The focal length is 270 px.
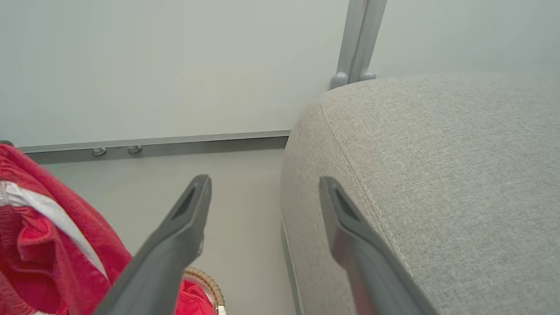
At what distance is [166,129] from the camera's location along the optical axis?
0.692m

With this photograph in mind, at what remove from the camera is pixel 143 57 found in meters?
0.565

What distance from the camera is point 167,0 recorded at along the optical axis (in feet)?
1.660

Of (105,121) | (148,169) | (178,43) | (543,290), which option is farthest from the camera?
(148,169)

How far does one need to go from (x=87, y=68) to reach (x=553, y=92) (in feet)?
2.590

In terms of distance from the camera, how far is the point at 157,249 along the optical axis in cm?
7.2

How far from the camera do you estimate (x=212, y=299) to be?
34.2 centimetres

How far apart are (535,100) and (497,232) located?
0.220m

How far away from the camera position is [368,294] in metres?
0.067

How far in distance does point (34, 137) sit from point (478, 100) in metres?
0.916

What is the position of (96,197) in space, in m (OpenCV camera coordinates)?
(-0.461, 0.101, 0.638)

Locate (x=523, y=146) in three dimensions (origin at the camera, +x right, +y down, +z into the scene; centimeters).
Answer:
(22.3, -1.0, 26.1)

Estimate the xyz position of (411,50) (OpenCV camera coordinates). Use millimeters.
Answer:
(304, -248, 659)

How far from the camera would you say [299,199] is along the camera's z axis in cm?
35.0

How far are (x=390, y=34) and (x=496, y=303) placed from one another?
0.594 metres

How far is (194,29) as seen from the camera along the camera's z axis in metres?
0.548

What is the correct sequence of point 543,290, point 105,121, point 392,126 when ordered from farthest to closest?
point 105,121
point 392,126
point 543,290

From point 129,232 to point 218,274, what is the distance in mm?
231

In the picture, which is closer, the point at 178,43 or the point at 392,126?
the point at 392,126

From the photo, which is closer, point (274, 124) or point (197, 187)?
point (197, 187)

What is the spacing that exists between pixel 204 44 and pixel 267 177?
35.5 centimetres

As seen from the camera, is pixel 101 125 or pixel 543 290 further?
pixel 101 125

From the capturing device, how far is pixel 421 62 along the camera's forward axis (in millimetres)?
682
